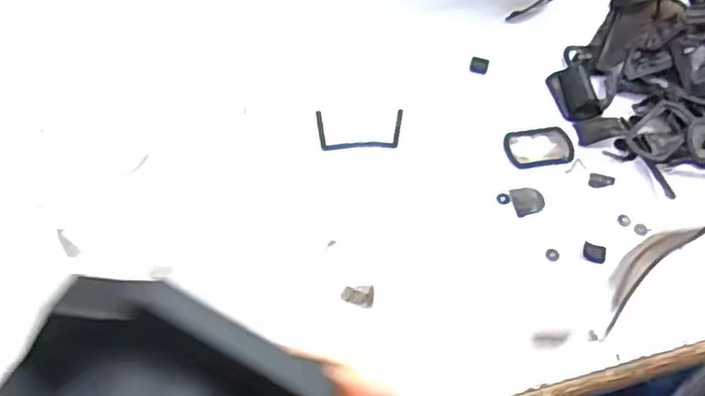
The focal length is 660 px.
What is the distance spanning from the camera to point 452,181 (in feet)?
0.762

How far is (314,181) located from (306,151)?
0.042 ft

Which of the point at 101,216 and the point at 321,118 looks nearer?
the point at 101,216

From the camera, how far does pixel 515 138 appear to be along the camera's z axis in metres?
0.242

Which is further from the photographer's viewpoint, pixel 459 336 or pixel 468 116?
pixel 468 116

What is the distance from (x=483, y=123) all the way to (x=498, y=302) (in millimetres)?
69

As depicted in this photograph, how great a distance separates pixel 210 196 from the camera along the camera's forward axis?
227mm

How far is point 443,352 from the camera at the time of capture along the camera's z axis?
7.92 inches

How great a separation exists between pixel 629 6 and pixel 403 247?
151 millimetres

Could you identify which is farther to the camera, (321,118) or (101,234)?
(321,118)

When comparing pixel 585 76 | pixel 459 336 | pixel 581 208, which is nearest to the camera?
pixel 459 336

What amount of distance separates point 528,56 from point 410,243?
0.098 metres

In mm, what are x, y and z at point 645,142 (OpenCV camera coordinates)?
(106, -20, 237)

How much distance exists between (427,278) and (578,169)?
7.0cm

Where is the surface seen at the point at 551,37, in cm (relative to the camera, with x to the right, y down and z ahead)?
(8.1, -6.5, 26.8)

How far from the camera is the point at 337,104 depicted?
24.7 cm

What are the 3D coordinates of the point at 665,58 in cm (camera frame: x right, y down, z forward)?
(12.1, -5.4, 25.4)

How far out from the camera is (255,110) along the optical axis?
247mm

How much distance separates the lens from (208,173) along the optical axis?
9.13 inches

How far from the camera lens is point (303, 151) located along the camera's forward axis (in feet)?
0.778

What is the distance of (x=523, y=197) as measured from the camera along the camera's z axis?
0.748 ft

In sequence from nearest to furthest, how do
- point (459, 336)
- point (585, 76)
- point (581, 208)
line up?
point (459, 336), point (581, 208), point (585, 76)

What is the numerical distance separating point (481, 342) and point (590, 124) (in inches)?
3.76
